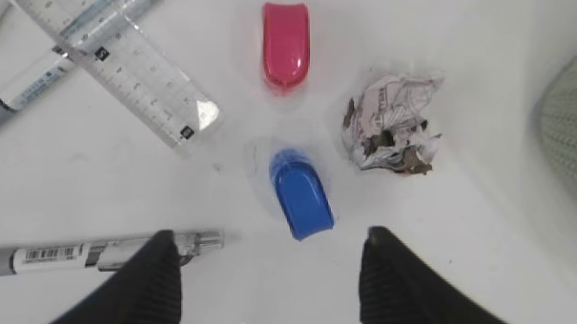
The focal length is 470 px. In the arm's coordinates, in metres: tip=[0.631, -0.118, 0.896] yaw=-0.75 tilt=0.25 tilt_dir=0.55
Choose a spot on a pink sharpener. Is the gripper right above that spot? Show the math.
Pink sharpener: pixel (284, 44)
Spot straight below the gripper: (250, 157)
Error right in the picture: about 0.013 m
Error up in the picture: about 0.052 m
Picture right, in the arm's axes = (cos(yaw), sin(yaw)) = (cos(-0.75), sin(-0.75)) = (0.732, -0.682)
Picture up, in the arm's axes = (-sin(yaw), cos(yaw)) = (0.682, 0.732)
Move = error right * picture right + error up * picture up = 0.013 * (0.732, -0.682) + 0.052 * (0.682, 0.732) = (0.045, 0.029) m
New position = tip + move = (0.631, -0.118) + (0.045, 0.029) = (0.676, -0.089) m
Length of the move = sqrt(0.045^2 + 0.029^2) = 0.054 m
Lined up (within 0.02 m)? 0.054 >= 0.02, so no
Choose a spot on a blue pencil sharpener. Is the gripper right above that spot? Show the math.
Blue pencil sharpener: pixel (300, 194)
Spot straight below the gripper: (250, 157)
Error right in the picture: about 0.020 m
Error up in the picture: about -0.008 m
Picture right, in the arm's axes = (cos(yaw), sin(yaw)) = (cos(-0.75), sin(-0.75)) = (0.732, -0.682)
Picture up, in the arm's axes = (-sin(yaw), cos(yaw)) = (0.682, 0.732)
Move = error right * picture right + error up * picture up = 0.020 * (0.732, -0.682) + (-0.008) * (0.682, 0.732) = (0.009, -0.019) m
New position = tip + move = (0.631, -0.118) + (0.009, -0.019) = (0.640, -0.137) m
Length of the move = sqrt(0.009^2 + (-0.019)^2) = 0.021 m
Lined up (within 0.02 m)? 0.021 >= 0.02, so no
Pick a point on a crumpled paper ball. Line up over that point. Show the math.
Crumpled paper ball: pixel (391, 121)
Spot straight below the gripper: (250, 157)
Error right in the picture: about 0.057 m
Error up in the picture: about 0.021 m
Picture right, in the arm's axes = (cos(yaw), sin(yaw)) = (cos(-0.75), sin(-0.75)) = (0.732, -0.682)
Picture up, in the arm's axes = (-sin(yaw), cos(yaw)) = (0.682, 0.732)
Move = error right * picture right + error up * picture up = 0.057 * (0.732, -0.682) + 0.021 * (0.682, 0.732) = (0.056, -0.024) m
New position = tip + move = (0.631, -0.118) + (0.056, -0.024) = (0.687, -0.142) m
Length of the move = sqrt(0.056^2 + (-0.024)^2) = 0.061 m
Lined up before moving (within 0.02 m)? 0.061 >= 0.02, so no
